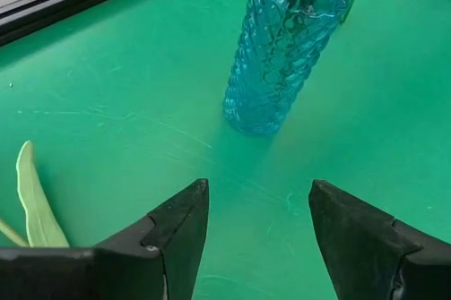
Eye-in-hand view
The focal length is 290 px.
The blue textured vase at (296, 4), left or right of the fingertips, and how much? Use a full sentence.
Relative to the jaws, the side-to-side position of the blue textured vase at (296, 4) is 25 millimeters to the right.
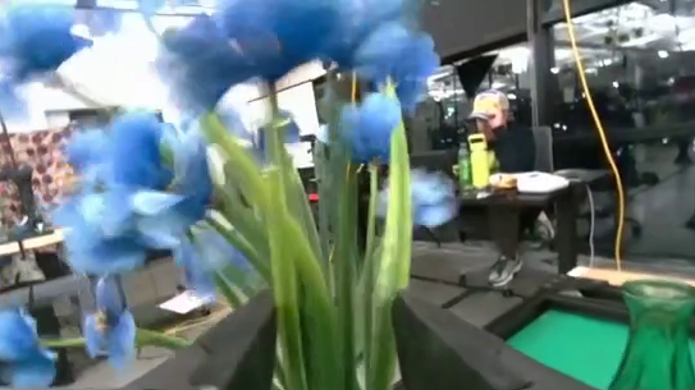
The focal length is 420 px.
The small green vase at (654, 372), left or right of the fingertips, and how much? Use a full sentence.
Relative to the jaws, the side-to-side position of the small green vase at (654, 372) is 202 millimeters to the right.
